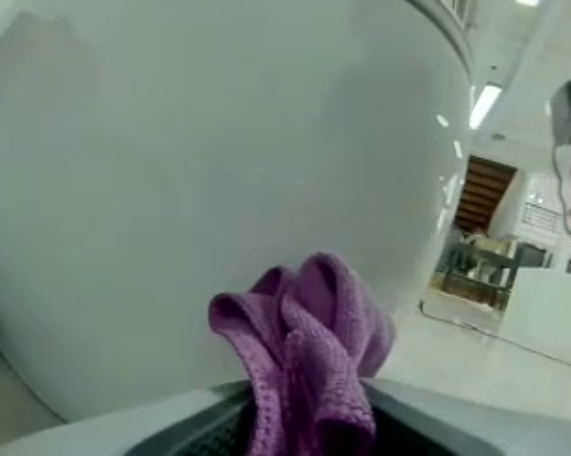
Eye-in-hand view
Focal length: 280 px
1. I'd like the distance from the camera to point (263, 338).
10.1 centimeters.
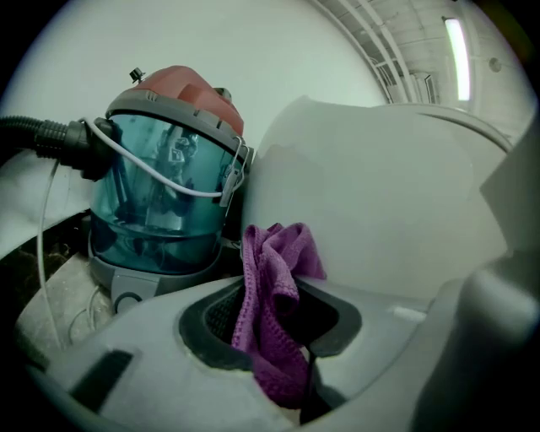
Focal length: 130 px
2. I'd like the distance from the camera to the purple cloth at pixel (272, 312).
7.9 centimeters.
